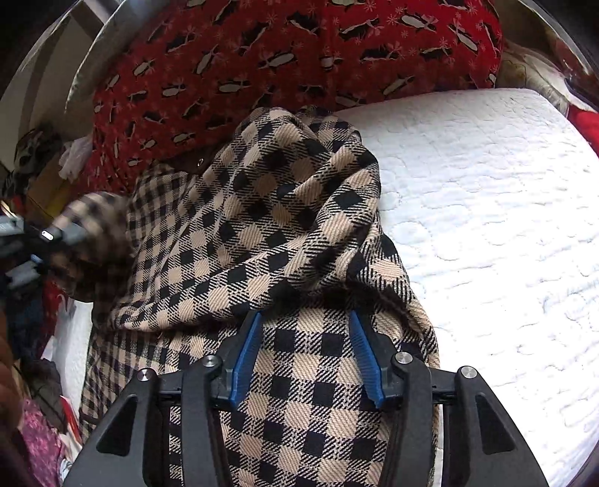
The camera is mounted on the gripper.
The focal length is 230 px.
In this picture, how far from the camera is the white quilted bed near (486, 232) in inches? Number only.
4.4
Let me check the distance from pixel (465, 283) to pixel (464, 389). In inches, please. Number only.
2.8
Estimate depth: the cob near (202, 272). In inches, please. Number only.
Not in frame.
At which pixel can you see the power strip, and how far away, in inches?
Not in the image.
